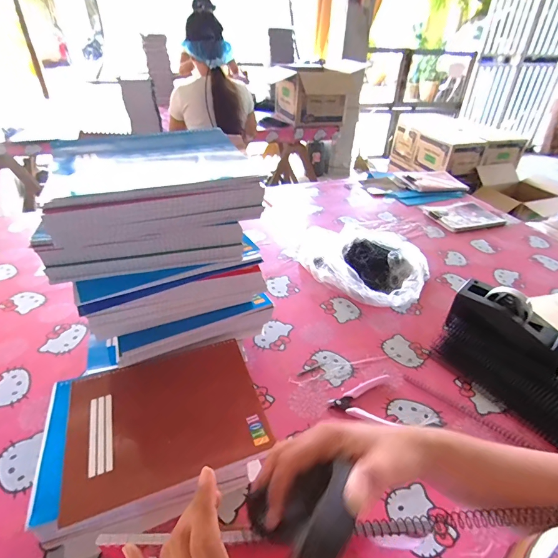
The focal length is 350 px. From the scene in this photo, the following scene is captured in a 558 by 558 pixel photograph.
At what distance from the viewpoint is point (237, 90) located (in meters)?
1.578

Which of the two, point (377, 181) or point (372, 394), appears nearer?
point (372, 394)

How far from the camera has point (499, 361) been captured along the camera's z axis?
61.3 centimetres

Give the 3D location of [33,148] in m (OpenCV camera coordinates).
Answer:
(-1.205, -0.642, 1.703)

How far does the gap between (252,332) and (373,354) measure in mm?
241

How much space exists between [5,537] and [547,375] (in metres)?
0.811

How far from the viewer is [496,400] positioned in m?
0.590

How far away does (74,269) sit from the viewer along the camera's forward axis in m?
0.443

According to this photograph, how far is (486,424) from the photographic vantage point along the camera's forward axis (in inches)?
21.95

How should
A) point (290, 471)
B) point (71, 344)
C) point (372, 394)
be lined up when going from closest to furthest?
point (290, 471) < point (372, 394) < point (71, 344)

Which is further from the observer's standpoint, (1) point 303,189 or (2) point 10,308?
(1) point 303,189

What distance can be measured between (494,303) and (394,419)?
0.298 meters

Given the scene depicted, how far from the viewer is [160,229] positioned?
440mm

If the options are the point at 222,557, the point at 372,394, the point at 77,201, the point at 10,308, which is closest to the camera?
the point at 222,557

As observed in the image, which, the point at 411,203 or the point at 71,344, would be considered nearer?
the point at 71,344

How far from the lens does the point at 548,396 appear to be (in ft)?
1.829

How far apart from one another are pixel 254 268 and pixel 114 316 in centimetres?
20.6

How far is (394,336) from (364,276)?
0.164 meters

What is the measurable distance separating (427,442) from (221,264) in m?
0.336

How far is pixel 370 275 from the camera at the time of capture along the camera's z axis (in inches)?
32.24

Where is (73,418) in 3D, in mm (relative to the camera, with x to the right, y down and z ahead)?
(-275, 187, 465)

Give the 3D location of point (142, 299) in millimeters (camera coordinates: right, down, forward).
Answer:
(-192, 29, 488)

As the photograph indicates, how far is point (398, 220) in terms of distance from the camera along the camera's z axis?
113.7 cm
